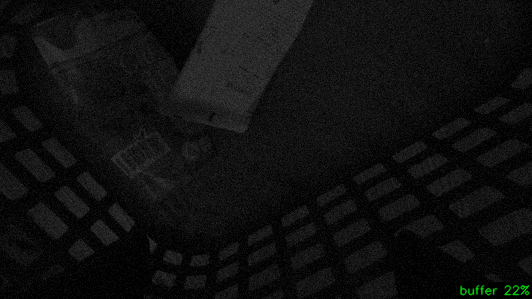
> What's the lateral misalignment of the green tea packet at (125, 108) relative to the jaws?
left 98 millimetres
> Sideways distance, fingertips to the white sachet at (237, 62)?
left 18 millimetres
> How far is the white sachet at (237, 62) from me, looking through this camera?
174 millimetres
